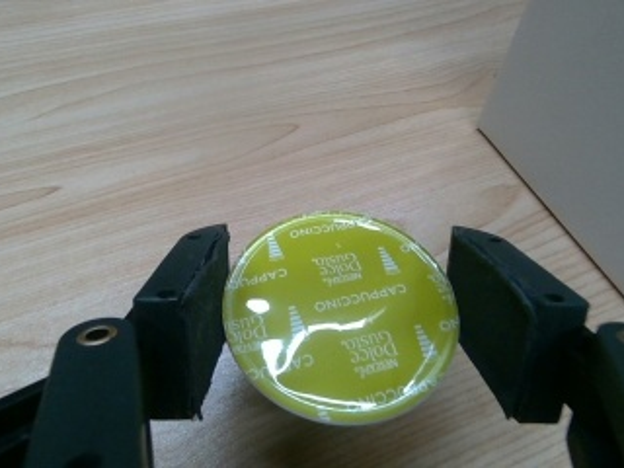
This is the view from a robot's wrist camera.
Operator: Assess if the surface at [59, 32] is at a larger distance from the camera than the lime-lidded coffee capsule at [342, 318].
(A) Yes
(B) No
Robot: (A) Yes
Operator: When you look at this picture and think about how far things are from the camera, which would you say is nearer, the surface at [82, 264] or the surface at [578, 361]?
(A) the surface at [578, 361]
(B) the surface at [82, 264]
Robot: (A) the surface at [578, 361]
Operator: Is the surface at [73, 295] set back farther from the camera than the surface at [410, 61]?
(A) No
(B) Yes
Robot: (A) No
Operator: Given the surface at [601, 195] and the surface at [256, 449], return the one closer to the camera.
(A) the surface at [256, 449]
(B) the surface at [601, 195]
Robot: (A) the surface at [256, 449]
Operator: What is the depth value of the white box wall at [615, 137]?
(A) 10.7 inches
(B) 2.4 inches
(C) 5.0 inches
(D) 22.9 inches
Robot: (C) 5.0 inches
